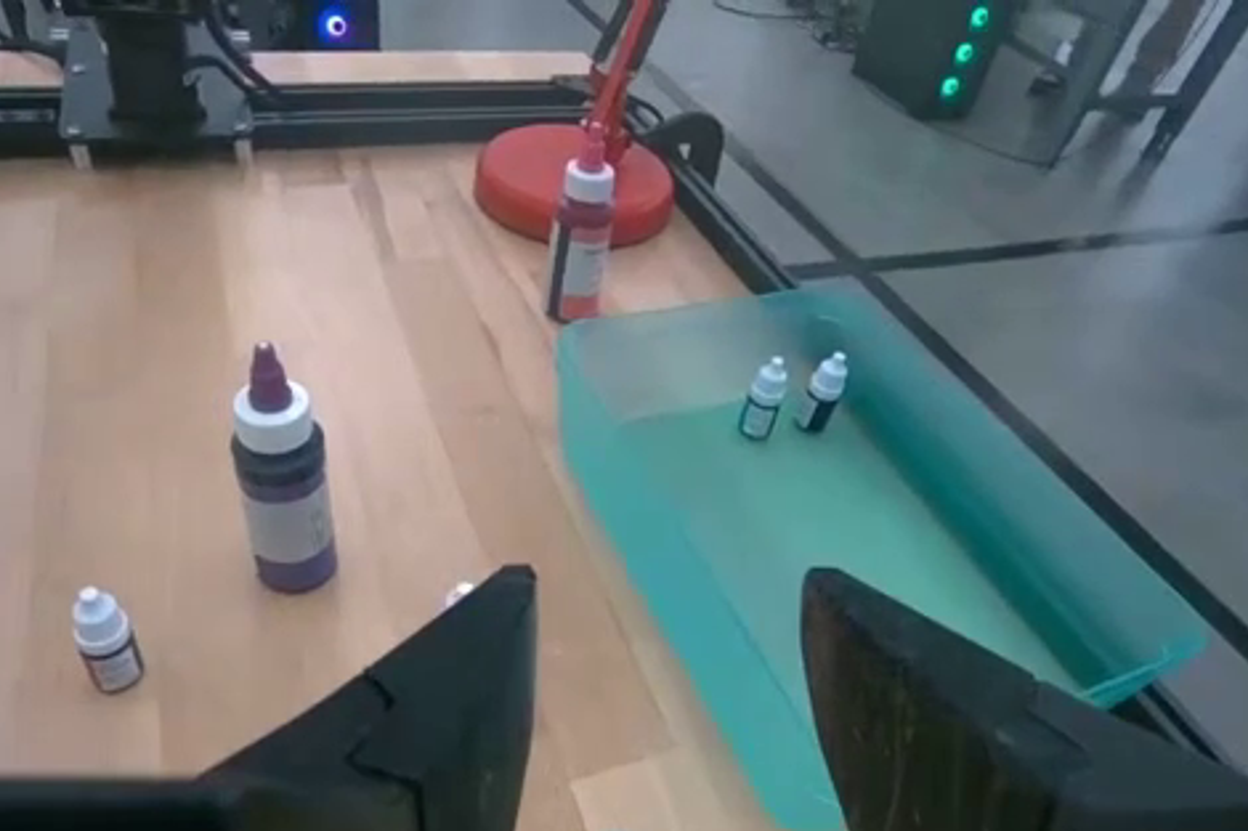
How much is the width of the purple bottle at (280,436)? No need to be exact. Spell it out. thirty-two millimetres
